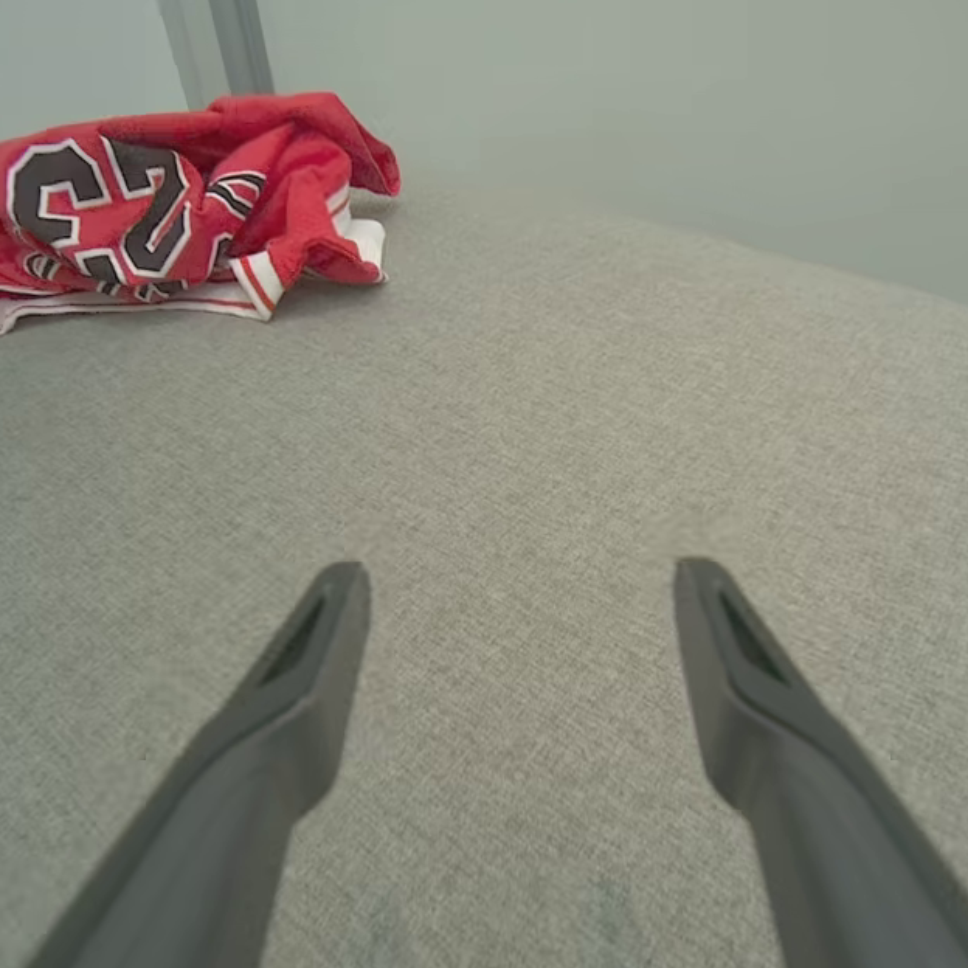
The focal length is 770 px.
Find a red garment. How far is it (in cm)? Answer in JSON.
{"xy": [165, 208], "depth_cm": 34.1}
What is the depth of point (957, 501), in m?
0.241
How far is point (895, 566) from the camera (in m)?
0.222
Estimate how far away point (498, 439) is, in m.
0.274
